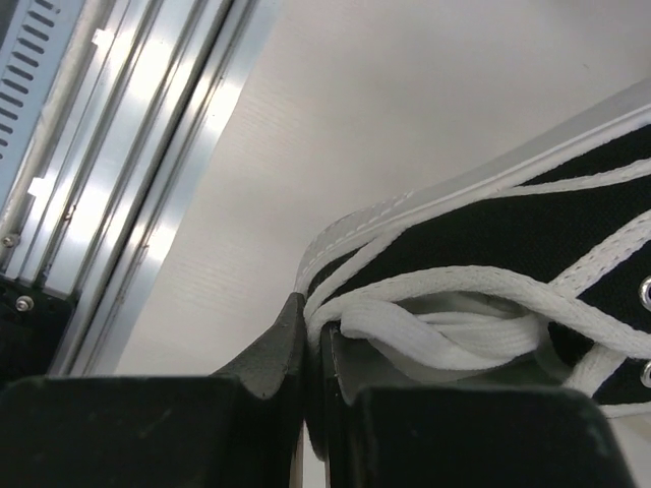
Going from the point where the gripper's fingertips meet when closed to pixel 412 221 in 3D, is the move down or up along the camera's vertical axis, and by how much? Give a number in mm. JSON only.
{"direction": "up", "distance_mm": 29}

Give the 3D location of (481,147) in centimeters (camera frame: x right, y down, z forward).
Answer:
(14.8, -9.4, 37.6)

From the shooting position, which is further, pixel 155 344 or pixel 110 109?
pixel 155 344

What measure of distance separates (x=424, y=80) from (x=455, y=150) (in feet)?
0.228

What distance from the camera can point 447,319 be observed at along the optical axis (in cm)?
11.5

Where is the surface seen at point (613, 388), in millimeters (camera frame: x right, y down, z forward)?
(84, 41, 115)

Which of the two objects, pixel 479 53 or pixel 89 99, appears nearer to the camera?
pixel 89 99

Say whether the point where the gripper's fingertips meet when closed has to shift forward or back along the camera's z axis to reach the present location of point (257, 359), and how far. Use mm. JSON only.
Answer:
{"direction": "back", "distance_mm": 64}

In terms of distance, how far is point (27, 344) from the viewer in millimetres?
342

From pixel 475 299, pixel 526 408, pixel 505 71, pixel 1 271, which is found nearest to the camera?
pixel 526 408

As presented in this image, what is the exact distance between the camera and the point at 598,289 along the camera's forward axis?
109 millimetres

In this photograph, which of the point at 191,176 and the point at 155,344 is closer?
the point at 191,176

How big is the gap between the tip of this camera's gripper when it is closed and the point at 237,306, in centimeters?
23.9

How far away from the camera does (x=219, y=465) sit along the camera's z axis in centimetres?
3.0

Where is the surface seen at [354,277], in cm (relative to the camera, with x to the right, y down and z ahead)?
(0.9, 0.9, 12.2)

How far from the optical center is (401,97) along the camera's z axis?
35.5 centimetres

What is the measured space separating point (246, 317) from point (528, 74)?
34.9 cm

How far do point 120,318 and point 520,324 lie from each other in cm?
35.1

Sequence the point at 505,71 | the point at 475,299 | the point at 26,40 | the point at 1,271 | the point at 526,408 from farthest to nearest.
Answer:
the point at 505,71 > the point at 1,271 > the point at 26,40 > the point at 475,299 > the point at 526,408

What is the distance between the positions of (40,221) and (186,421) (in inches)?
14.69

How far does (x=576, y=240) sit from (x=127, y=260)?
343 mm

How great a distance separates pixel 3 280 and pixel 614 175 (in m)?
0.413

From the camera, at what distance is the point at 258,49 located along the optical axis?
32.9 cm

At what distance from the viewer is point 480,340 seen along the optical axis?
0.374 ft

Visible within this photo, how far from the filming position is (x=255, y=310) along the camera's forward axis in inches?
14.78

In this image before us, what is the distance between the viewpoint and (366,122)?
1.164 ft

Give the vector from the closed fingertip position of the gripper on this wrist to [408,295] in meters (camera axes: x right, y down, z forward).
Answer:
(0.027, -0.007, -0.038)
